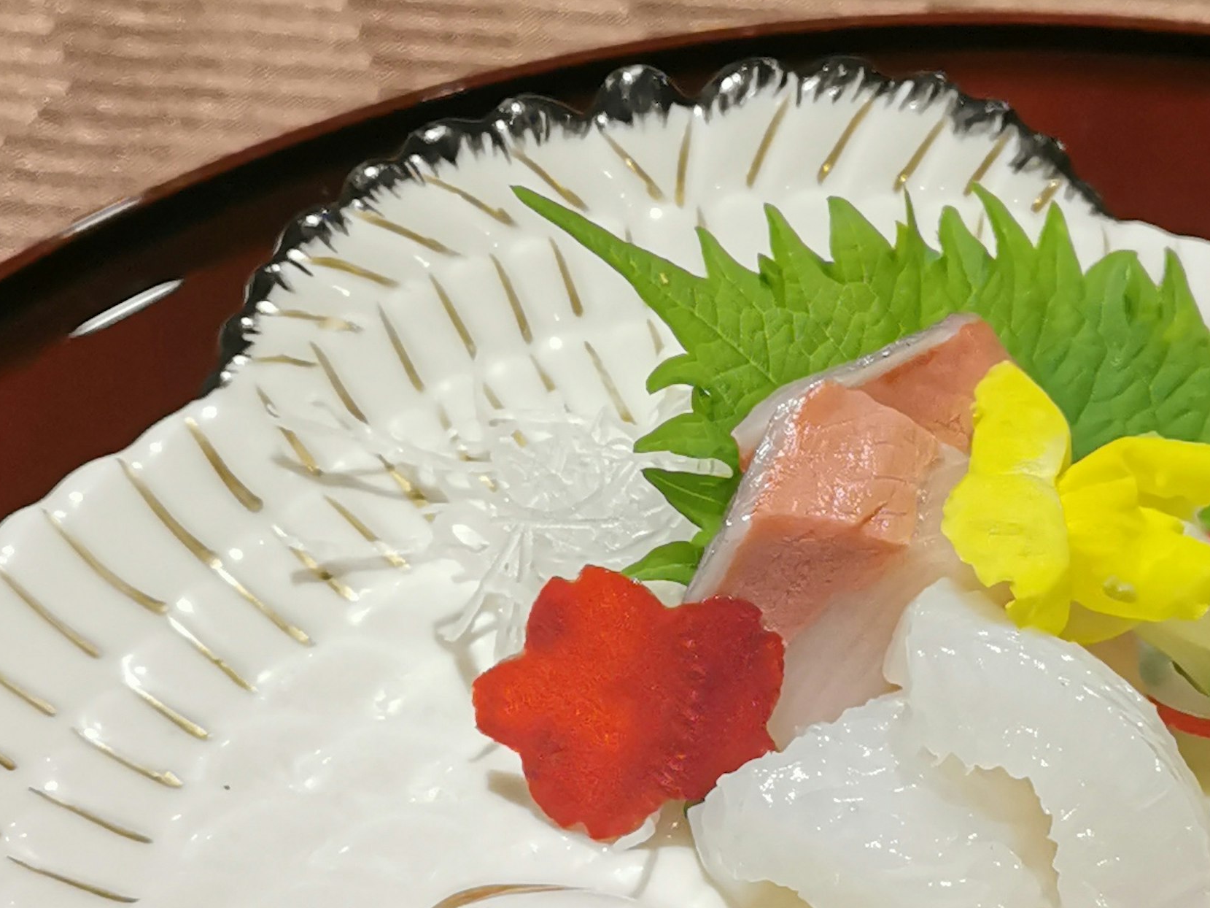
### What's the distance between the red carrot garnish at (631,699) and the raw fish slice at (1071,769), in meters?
Around 0.05 m, point to point.

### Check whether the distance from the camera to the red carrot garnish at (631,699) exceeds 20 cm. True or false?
True.

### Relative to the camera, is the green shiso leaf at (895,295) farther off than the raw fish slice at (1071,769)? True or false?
True.

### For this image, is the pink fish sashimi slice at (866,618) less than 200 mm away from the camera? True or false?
False.

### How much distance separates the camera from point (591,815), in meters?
The camera is 0.31 m from point (591,815).

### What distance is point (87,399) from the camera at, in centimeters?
It's roughly 33 cm from the lens.

